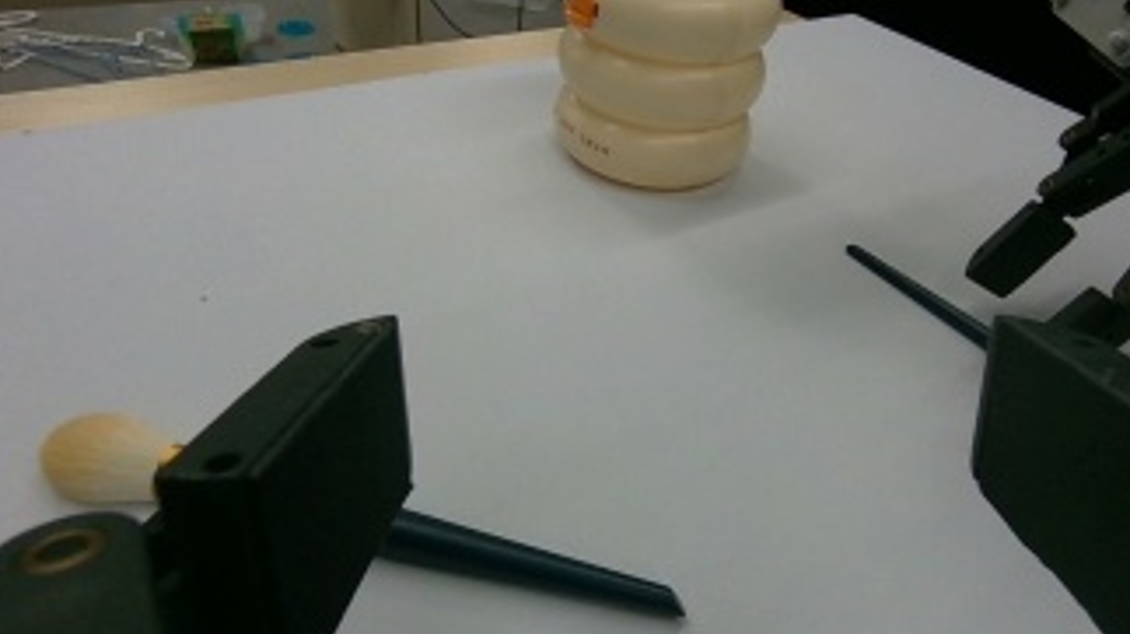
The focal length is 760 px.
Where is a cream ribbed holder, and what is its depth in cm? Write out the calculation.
Pixel: (662, 57)
Opposite edges: (560, 53), (765, 74)
Span in the image = √((765 - 560)² + (74 - 53)²) = 206 px
True span ≈ 9.7 cm
Distance from the camera = focal length × true span / span in the image = 760 × 9.7 / 206 = 35.8 cm
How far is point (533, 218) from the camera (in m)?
0.35
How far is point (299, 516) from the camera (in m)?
0.07
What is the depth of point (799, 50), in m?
0.57
